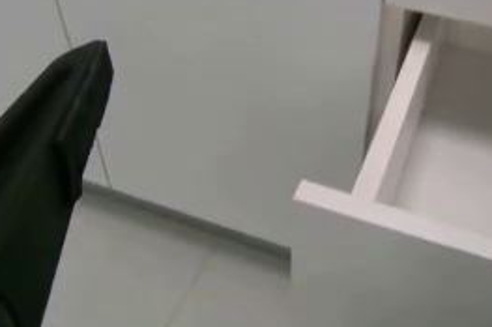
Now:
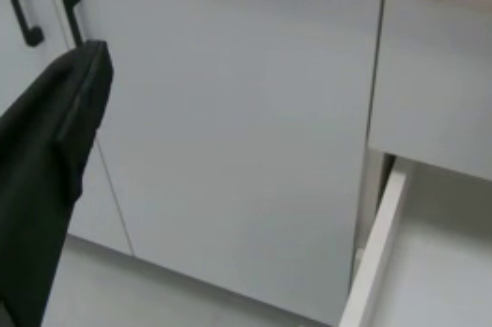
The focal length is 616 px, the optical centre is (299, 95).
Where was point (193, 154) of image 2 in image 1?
[177, 36]
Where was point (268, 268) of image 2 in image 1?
[266, 189]
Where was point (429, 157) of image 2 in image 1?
[462, 10]
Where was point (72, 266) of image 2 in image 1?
hidden
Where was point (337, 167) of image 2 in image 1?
[349, 35]
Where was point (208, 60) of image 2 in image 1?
out of view
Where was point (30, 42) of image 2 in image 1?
out of view
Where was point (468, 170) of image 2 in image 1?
out of view
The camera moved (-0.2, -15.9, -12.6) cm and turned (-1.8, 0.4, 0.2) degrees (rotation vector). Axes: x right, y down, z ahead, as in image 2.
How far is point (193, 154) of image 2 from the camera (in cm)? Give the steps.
Same point in image 1: (177, 36)
Lens distortion: small
Without the rotation = (177, 36) rotated by (1.8, -0.4, -0.2) degrees = (172, 17)
Shift in y = 17 - 154 = -137 px
Pixels from centre = 17 - 95 = -78 px
Depth = (focal length * move down - pixels from centre * move ahead) / shift = (616 * (-15.9) - (-78) * (-12.6)) / (-137) = (-9794.4 - 982.8) / (-137) = -10777.2 / (-137) = 78.7 cm
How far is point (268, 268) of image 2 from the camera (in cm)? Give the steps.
Same point in image 1: (266, 189)
Lens distortion: small
Without the rotation = (266, 189) rotated by (1.8, -0.4, -0.2) degrees = (262, 169)
Shift in y = 169 - 268 = -99 px
Pixels from centre = 169 - 95 = 74 px
Depth = (focal length * move down - pixels from centre * move ahead) / shift = (616 * (-15.9) - 74 * (-12.6)) / (-99) = (-9794.4 - (-932.4)) / (-99) = -8862 / (-99) = 89.5 cm
